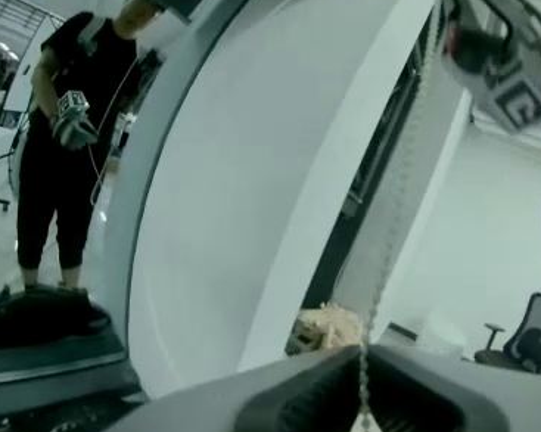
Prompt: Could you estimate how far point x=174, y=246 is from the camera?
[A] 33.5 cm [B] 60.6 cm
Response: A

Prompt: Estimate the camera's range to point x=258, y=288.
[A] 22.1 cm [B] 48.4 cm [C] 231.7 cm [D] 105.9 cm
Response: A

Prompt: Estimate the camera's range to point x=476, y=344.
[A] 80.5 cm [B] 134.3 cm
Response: B

